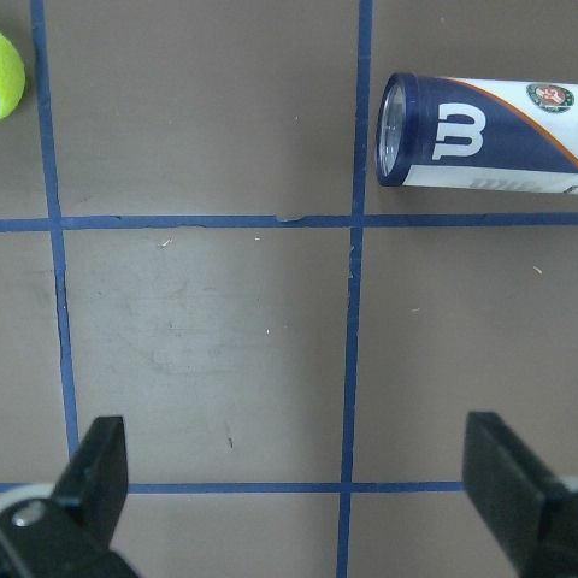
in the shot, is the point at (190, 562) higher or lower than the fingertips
Lower.
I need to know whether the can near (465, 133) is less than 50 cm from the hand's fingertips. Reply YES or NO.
YES.
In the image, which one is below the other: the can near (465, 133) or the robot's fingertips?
The robot's fingertips.
